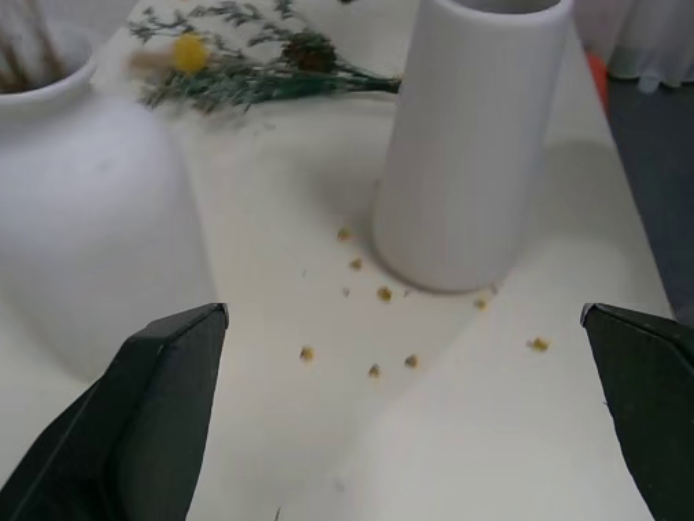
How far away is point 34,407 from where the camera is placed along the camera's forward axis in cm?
23.3

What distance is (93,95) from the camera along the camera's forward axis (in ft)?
0.578

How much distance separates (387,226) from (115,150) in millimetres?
135

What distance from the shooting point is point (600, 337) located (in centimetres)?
9.5

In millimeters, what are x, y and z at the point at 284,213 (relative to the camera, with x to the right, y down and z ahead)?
(-36, -27, 317)

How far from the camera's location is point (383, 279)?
0.935 feet

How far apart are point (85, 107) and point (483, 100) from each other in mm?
138

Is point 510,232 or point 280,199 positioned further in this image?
point 280,199

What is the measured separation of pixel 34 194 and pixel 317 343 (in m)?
0.138

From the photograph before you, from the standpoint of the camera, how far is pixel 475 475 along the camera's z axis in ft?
0.710

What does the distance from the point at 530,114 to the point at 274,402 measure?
161 mm

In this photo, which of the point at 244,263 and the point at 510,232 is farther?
the point at 244,263

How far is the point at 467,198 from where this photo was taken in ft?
0.766

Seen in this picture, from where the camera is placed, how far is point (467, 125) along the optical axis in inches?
8.34

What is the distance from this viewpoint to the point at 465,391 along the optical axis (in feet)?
0.795

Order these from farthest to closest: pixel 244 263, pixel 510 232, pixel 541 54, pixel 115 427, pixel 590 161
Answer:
pixel 590 161
pixel 244 263
pixel 510 232
pixel 541 54
pixel 115 427

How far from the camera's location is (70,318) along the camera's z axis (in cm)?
19.9

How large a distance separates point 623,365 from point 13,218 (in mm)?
174

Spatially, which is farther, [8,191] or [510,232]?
[510,232]

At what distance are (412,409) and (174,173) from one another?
0.458 feet

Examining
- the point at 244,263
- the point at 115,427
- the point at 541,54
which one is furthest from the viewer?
the point at 244,263

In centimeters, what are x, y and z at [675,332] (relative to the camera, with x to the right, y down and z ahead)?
(4.8, 1.1, 7.8)

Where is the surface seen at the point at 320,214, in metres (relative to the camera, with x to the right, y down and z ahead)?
(-0.015, -0.026, 0.317)
